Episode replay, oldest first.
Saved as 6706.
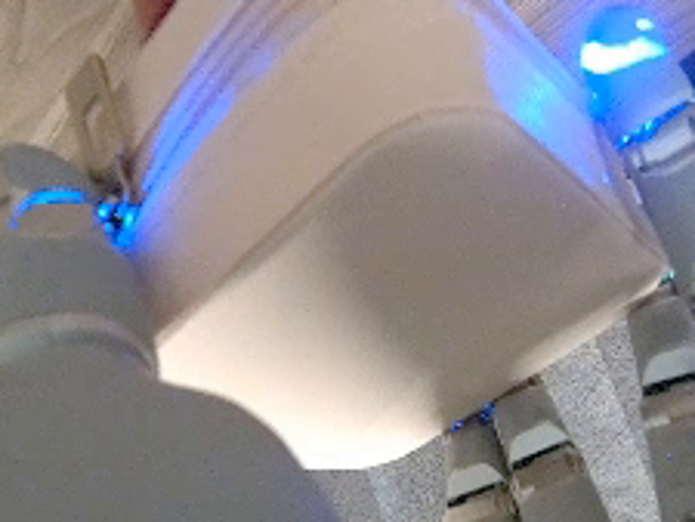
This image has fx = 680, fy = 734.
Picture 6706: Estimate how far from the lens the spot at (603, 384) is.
Roughly 17.0 inches.
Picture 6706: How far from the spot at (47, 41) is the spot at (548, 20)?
Roughly 9.7 inches.
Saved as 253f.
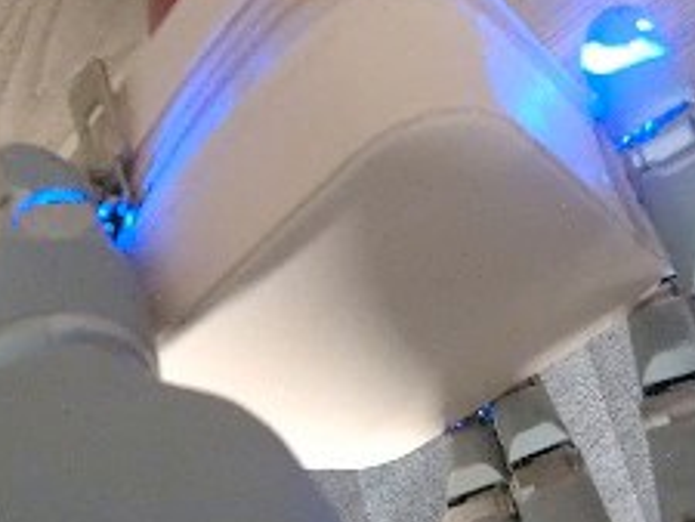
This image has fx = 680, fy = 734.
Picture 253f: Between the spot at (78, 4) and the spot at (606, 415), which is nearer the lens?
The spot at (78, 4).
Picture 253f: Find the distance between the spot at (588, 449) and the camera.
Roughly 16.9 inches.
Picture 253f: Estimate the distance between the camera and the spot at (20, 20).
Roughly 11.5 inches.
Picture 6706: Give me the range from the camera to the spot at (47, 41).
Roughly 12.6 inches.
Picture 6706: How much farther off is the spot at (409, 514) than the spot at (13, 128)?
Roughly 6.9 inches.
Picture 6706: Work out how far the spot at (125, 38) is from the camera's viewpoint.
Roughly 12.8 inches.
